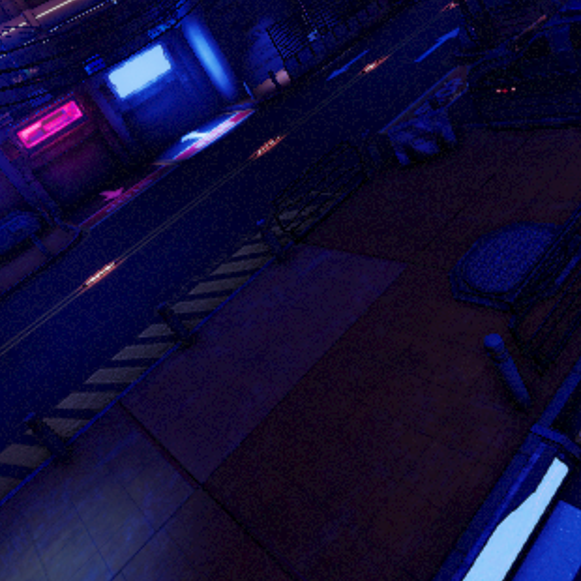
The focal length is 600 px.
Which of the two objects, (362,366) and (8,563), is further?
(8,563)

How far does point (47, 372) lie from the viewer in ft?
51.8

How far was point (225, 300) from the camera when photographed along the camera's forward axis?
44.2ft

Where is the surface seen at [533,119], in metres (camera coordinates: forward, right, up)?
(13.18, 5.69, 4.02)

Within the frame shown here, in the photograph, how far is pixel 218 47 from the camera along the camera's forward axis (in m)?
29.9

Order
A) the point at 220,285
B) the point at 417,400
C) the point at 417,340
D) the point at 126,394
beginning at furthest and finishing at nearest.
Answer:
1. the point at 220,285
2. the point at 126,394
3. the point at 417,340
4. the point at 417,400

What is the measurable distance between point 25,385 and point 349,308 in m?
9.29

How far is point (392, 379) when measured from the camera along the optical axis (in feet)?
29.0

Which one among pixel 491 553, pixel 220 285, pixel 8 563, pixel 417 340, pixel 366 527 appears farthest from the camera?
pixel 220 285

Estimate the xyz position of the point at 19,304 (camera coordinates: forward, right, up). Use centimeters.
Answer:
(2157, -917, -27)

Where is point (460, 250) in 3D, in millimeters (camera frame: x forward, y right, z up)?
(10379, 3008, 757)

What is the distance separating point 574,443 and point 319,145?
564 inches

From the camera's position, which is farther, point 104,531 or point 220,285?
point 220,285

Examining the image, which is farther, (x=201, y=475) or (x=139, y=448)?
(x=139, y=448)

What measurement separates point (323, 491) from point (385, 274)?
4.31m

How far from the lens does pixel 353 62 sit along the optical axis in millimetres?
26271

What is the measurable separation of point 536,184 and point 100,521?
9.15m

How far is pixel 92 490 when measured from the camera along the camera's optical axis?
10.6 meters

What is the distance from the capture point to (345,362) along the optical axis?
31.8 feet

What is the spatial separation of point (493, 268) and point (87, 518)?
289 inches

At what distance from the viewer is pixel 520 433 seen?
706 centimetres

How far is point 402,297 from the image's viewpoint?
10221 mm

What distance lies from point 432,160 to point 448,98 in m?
4.28
